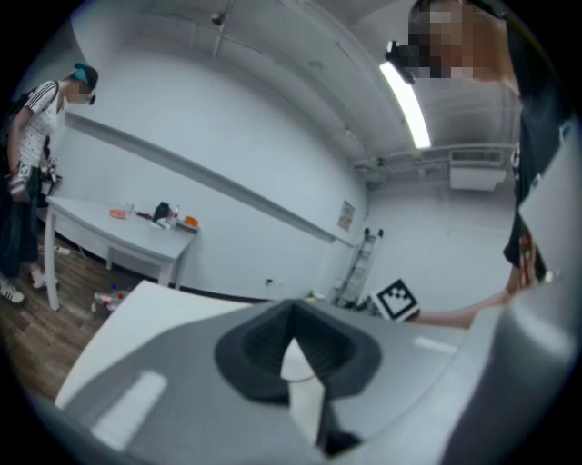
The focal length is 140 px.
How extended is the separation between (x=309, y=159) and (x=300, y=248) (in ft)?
4.751

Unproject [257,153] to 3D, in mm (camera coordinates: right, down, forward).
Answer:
(-436, -993, 1571)

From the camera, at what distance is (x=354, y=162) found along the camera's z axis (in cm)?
244.2

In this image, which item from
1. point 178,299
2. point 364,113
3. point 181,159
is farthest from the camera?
point 364,113

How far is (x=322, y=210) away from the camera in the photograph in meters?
2.275

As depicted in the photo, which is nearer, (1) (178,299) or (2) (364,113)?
(1) (178,299)

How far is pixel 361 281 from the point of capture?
2496 millimetres

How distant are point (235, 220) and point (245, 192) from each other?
1.239 feet

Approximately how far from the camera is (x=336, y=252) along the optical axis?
8.920 ft

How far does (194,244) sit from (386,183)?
3.873 m

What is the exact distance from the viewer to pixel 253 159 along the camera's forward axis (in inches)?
61.14

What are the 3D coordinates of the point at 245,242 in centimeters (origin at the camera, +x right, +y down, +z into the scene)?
(-60.5, 13.0, 173.9)

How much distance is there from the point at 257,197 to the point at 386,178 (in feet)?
9.864

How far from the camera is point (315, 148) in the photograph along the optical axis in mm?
2038

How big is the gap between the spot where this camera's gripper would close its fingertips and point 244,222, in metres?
1.709

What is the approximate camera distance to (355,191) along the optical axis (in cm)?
275.2

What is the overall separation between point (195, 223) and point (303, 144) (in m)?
1.857

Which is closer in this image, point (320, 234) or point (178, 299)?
point (178, 299)

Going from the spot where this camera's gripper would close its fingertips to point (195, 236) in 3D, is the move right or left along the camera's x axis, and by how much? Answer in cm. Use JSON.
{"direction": "left", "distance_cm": 111.7}

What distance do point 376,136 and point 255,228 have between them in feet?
8.461

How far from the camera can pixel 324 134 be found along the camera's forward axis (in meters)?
2.110

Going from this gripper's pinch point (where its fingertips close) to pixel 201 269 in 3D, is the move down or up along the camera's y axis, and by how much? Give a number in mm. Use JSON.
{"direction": "down", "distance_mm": 399}

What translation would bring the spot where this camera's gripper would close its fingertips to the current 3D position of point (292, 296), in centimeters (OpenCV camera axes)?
(-0.7, 108.7, 218.1)

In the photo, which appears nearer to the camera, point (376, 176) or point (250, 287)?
point (250, 287)

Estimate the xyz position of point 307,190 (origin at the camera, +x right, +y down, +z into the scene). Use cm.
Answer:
(24.0, -65.0, 205.9)

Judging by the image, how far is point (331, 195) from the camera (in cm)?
235.4

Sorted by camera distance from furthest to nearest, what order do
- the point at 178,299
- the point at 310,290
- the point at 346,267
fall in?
1. the point at 346,267
2. the point at 310,290
3. the point at 178,299
